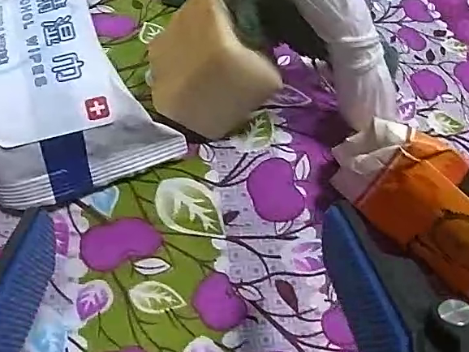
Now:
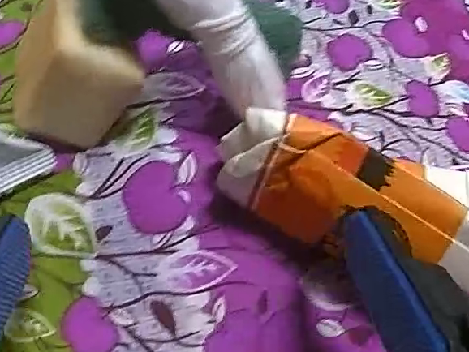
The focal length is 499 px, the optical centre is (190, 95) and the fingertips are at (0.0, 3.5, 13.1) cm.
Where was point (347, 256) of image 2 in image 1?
[434, 255]
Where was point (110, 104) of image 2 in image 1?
[245, 102]
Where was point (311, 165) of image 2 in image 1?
[424, 172]
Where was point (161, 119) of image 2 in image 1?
[277, 122]
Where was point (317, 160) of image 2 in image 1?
[429, 169]
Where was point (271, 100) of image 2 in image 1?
[390, 114]
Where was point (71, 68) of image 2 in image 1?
[228, 65]
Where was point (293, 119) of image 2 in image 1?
[414, 131]
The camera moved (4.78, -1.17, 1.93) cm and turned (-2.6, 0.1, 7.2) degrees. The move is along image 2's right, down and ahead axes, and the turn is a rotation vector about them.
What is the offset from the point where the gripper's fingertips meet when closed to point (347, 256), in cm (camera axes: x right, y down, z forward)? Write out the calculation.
Same point in image 1: (434, 255)
Lens distortion: too large to triangulate
Estimated depth ≈ 11.9 cm
Right of the camera ≈ 4.0 cm
Down from the camera ≈ 4.1 cm
Offset = (right, down, depth) − fingertips = (4.0, 4.1, 11.9) − (0.0, 3.5, 13.1) = (4.0, 0.6, -1.2) cm
Is that point where the fingertips would close? maybe
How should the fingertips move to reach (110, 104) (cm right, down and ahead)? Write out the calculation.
Same point in image 1: (245, 102)
Lens distortion: small
With the camera's turn undone = (245, 102) rotated by (2.6, -0.1, -7.2) degrees = (243, 73)
Disparity in x = 243 − 110 = 133 px
Pixels from centre = 243 − 190 = 53 px
Depth = (focal length × move right − pixels from centre × move ahead) / disparity = (499 × 4.78 − 53 × 1.93) / 133 = (2385.22 − 102.29) / 133 = 2282.93 / 133 = 17.2 cm
Right of the camera = (x − centre x) × depth / focal length = (110 − 190) × 17.2 / 499 = -2.8 cm
Down from the camera = (y − centre y) × depth / focal length = (104 − 95) × 17.2 / 499 = 0.3 cm
Offset = (right, down, depth) − fingertips = (-2.8, 0.3, 17.2) − (0.0, 3.5, 13.1) = (-2.8, -3.2, 4.1) cm
Is that point where the fingertips would close? no
